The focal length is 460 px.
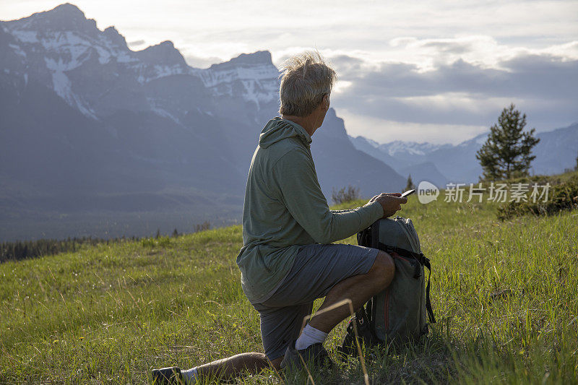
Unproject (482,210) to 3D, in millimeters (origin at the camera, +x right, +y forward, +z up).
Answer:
(5069, 11984, -472)

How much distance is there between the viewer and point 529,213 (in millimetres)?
8742

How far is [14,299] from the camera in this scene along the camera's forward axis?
836 cm

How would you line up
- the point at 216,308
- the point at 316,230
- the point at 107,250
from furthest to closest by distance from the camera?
the point at 107,250 → the point at 216,308 → the point at 316,230

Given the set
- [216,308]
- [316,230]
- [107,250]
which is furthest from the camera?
[107,250]

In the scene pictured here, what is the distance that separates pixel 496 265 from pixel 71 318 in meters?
5.58

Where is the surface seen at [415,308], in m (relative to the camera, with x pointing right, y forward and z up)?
(0.93, 3.38, -0.86)

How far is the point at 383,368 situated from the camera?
3051 millimetres

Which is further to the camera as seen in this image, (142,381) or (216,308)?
(216,308)

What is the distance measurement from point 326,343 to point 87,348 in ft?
8.39

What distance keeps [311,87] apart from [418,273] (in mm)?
1565

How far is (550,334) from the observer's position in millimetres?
3023

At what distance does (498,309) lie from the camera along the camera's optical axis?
3.62 meters

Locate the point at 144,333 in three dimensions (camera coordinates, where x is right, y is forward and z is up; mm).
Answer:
(-1595, 5074, -1559)

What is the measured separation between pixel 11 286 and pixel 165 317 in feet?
17.7

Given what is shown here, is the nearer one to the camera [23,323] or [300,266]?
[300,266]

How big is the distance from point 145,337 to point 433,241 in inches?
197

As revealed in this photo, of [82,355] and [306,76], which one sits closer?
[306,76]

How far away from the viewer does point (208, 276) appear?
866cm

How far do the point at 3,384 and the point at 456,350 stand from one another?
397 centimetres

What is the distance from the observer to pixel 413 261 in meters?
3.37

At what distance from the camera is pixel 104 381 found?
3.89m

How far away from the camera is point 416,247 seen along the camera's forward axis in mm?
3490
